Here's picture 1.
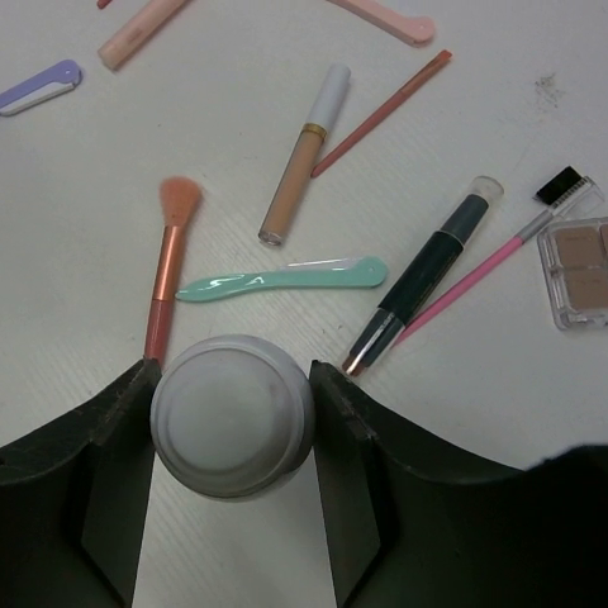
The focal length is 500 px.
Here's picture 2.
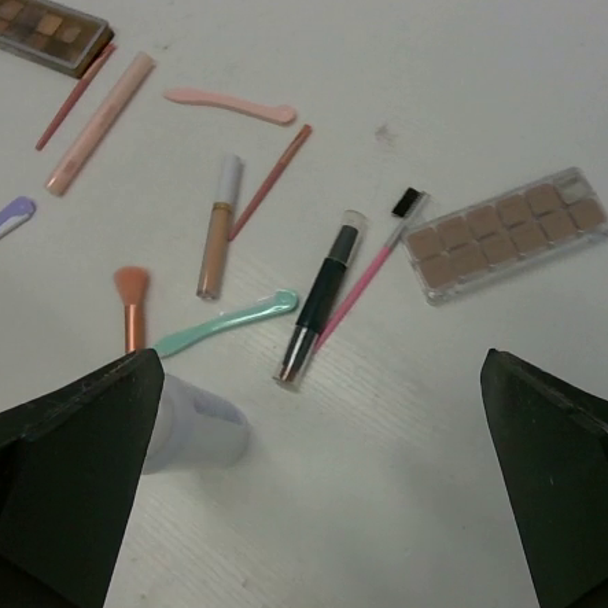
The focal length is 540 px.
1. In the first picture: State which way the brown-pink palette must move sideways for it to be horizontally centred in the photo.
Left
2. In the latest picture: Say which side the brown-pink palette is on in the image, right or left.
Right
